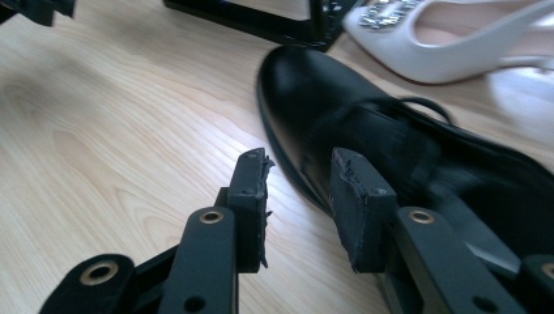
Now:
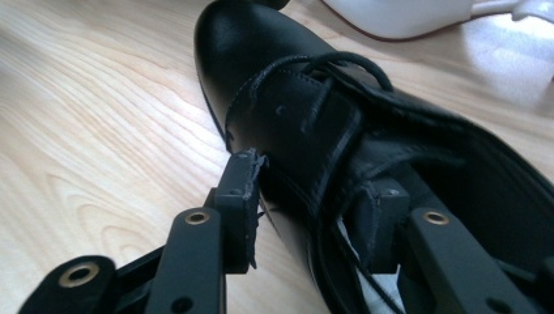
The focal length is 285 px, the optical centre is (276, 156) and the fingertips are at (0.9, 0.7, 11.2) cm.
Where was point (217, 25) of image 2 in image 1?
[279, 67]
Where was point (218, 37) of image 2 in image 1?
[283, 76]
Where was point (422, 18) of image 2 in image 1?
[456, 67]
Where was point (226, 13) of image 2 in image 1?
[286, 58]
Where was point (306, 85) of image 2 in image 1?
[384, 121]
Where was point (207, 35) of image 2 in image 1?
[271, 75]
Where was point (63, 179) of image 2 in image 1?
[130, 194]
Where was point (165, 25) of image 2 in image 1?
[221, 63]
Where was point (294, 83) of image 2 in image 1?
[372, 118]
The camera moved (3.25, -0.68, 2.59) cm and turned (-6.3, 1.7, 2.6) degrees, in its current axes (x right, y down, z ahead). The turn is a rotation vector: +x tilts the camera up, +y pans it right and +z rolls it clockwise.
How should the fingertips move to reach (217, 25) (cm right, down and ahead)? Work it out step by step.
In image 1: (279, 67)
Lens distortion: small
With the camera's turn undone = (279, 67) rotated by (6.3, -1.7, -2.6) degrees = (266, 31)
Parallax in x = 266 - 217 = 49 px
Pixels from centre = 266 - 276 = -10 px
Depth = (focal length × move right - pixels from centre × move ahead) / parallax = (285 × 3.25 - (-10) × 2.59) / 49 = (926.25 - (-25.9)) / 49 = 952.15 / 49 = 19.4 cm
Right of the camera = (x - centre x) × depth / focal length = (217 - 276) × 19.4 / 285 = -4.0 cm
Down from the camera = (y - centre y) × depth / focal length = (25 - 156) × 19.4 / 285 = -8.9 cm
From the fingertips = (right, down, depth) - fingertips = (-4.0, -8.9, 19.4) - (0.9, 0.7, 11.2) = (-4.9, -9.6, 8.2) cm
Between the fingers? no
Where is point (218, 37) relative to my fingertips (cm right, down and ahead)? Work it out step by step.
In image 1: (283, 76)
Lens distortion: small
With the camera's turn undone = (283, 76) rotated by (6.3, -1.7, -2.6) degrees = (270, 41)
Parallax in x = 270 - 218 = 52 px
Pixels from centre = 270 - 276 = -6 px
Depth = (focal length × move right - pixels from centre × move ahead) / parallax = (285 × 3.25 - (-6) × 2.59) / 52 = (926.25 - (-15.54)) / 52 = 941.79 / 52 = 18.1 cm
Right of the camera = (x - centre x) × depth / focal length = (218 - 276) × 18.1 / 285 = -3.7 cm
Down from the camera = (y - centre y) × depth / focal length = (37 - 156) × 18.1 / 285 = -7.6 cm
From the fingertips = (right, down, depth) - fingertips = (-3.7, -7.6, 18.1) - (0.9, 0.7, 11.2) = (-4.6, -8.3, 6.9) cm
Between the fingers? no
